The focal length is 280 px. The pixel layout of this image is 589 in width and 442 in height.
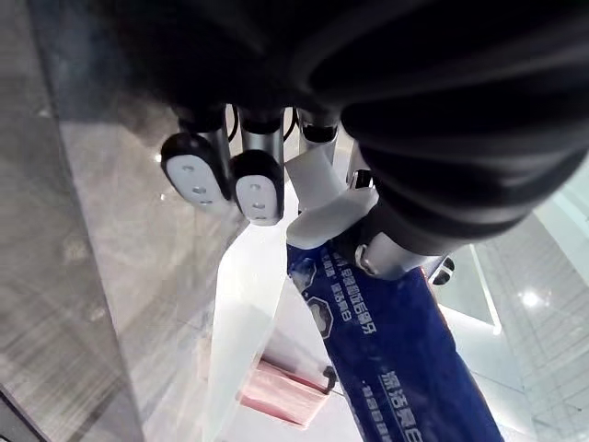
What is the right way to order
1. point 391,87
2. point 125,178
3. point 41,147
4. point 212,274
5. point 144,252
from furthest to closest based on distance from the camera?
1. point 212,274
2. point 144,252
3. point 125,178
4. point 41,147
5. point 391,87

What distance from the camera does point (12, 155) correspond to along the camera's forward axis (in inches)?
2.89

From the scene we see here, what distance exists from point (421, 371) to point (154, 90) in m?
0.120

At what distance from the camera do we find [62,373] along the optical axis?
15.5 centimetres

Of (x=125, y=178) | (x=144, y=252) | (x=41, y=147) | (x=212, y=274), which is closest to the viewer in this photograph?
(x=41, y=147)

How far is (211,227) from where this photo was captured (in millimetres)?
175

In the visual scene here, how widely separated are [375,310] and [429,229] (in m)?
0.035

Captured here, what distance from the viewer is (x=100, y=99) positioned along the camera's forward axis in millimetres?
76

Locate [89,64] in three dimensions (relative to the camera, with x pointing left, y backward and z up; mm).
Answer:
(53, -69, 41)

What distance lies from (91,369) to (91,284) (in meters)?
0.083

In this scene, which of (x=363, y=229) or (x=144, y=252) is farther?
(x=144, y=252)

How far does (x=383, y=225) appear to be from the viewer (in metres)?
0.082

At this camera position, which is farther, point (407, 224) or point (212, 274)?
point (212, 274)

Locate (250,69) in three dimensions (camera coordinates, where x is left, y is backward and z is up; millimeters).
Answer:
(12, -63, 37)

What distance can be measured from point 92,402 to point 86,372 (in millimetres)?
46

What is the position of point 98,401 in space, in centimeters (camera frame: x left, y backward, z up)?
(13.6, -18.5, -11.5)

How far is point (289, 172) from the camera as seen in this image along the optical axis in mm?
114

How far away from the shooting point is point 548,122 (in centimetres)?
4.5

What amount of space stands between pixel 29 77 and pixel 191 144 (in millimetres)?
37

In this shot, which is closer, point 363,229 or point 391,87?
point 391,87

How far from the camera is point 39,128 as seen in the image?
7.0 centimetres

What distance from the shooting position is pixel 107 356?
0.151 meters

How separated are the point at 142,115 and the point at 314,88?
0.200 feet
